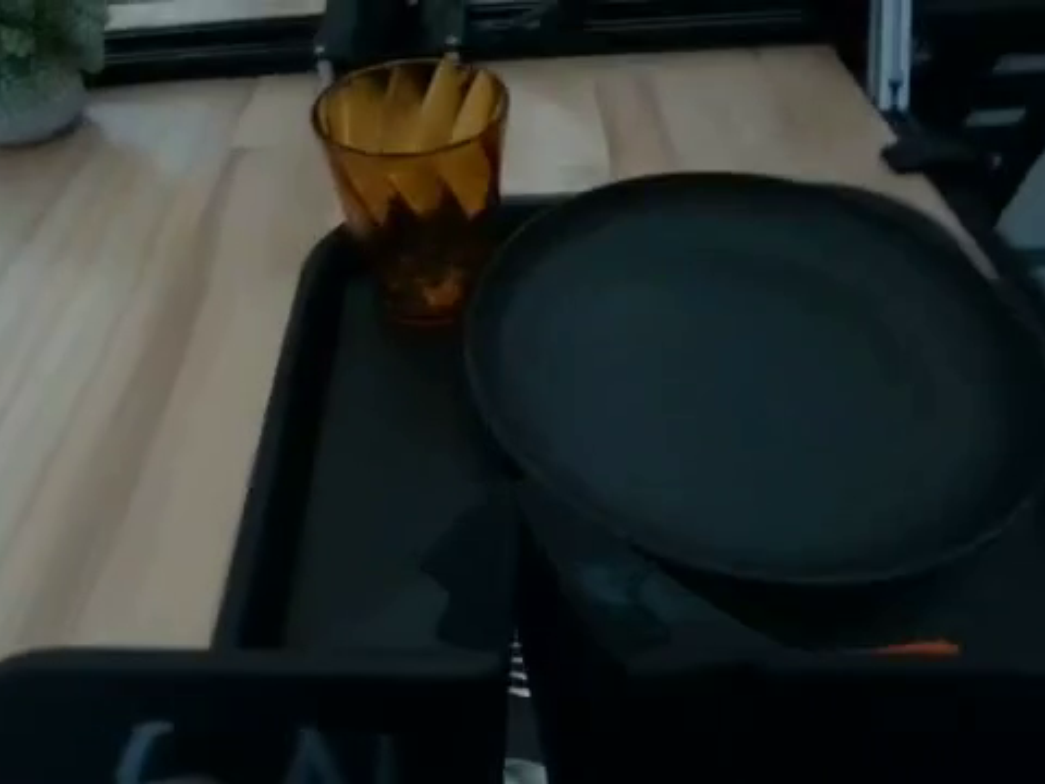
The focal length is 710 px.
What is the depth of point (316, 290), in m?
0.382
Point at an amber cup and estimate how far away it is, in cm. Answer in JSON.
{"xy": [412, 112], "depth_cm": 34.6}
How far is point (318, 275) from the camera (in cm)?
38.6
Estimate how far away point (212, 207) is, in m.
0.478
